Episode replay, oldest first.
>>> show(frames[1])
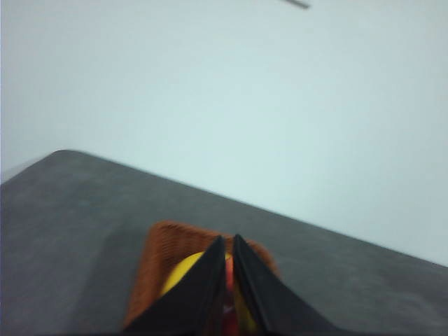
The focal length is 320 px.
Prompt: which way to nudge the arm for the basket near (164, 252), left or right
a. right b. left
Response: b. left

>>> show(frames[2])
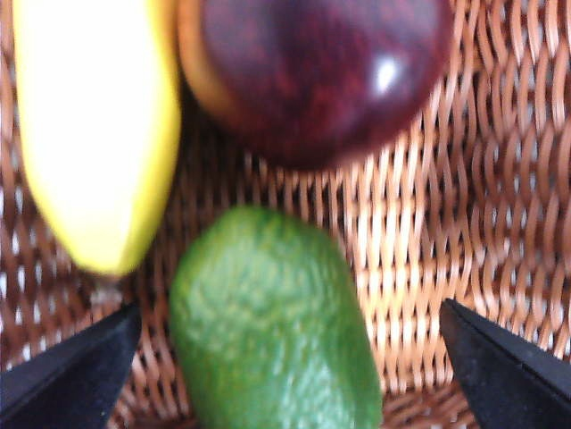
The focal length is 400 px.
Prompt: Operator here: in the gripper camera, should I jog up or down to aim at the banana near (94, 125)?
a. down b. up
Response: b. up

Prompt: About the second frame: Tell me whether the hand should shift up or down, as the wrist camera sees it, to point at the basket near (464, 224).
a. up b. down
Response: a. up

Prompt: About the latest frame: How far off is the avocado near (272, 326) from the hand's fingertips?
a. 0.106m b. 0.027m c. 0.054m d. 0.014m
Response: b. 0.027m

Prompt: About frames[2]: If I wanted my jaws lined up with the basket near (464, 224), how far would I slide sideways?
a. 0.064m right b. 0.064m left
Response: a. 0.064m right

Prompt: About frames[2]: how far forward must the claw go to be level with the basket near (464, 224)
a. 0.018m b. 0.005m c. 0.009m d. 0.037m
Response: d. 0.037m

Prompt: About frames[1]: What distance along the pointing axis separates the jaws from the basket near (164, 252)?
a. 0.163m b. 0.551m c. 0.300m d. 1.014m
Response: c. 0.300m

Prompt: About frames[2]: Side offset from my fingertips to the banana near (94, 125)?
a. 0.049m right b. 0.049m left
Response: b. 0.049m left

